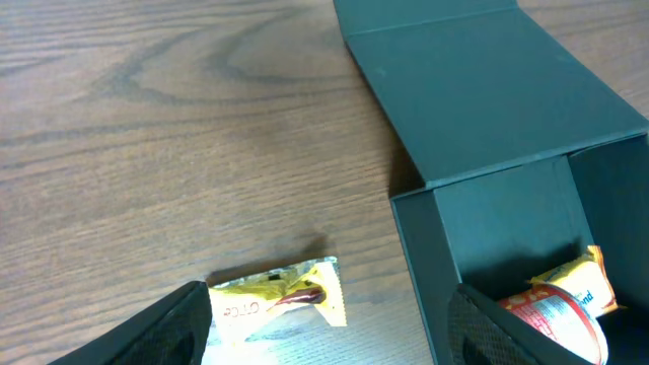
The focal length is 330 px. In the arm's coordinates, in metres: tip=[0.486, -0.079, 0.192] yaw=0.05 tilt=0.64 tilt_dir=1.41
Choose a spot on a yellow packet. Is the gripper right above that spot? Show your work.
Yellow packet: pixel (250, 299)
Going straight down, the gripper lands at: (290, 258)
Error right in the image ≈ -0.031 m
Error up in the image ≈ -0.030 m
Image right, in the arm's axes = (cos(yaw), sin(yaw)) = (cos(0.05), sin(0.05)) = (0.999, 0.050)
Image up, in the arm's axes = (-sin(yaw), cos(yaw)) = (-0.050, 0.999)
Move = error right · image right + error up · image up = -0.031 · (0.999, 0.050) + (-0.030) · (-0.050, 0.999) = (-0.029, -0.032) m
New position = tip + move = (0.486, -0.079) + (-0.029, -0.032) = (0.457, -0.111) m
Distance to move = √((-0.029)² + (-0.032)²) = 0.043 m
Lined up (within 0.02 m)? 0.043 ≥ 0.02, so no
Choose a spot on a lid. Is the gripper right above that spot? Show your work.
Lid: pixel (497, 104)
Going straight down, the gripper lands at: (290, 258)
Error right in the image ≈ 0.164 m
Error up in the image ≈ 0.126 m
Image right, in the arm's axes = (cos(yaw), sin(yaw)) = (cos(0.05), sin(0.05)) = (0.999, 0.050)
Image up, in the arm's axes = (-sin(yaw), cos(yaw)) = (-0.050, 0.999)
Move = error right · image right + error up · image up = 0.164 · (0.999, 0.050) + 0.126 · (-0.050, 0.999) = (0.158, 0.134) m
New position = tip + move = (0.486, -0.079) + (0.158, 0.134) = (0.644, 0.055) m
Distance to move = √(0.158² + 0.134²) = 0.207 m
Lined up (within 0.02 m)? 0.207 ≥ 0.02, so no
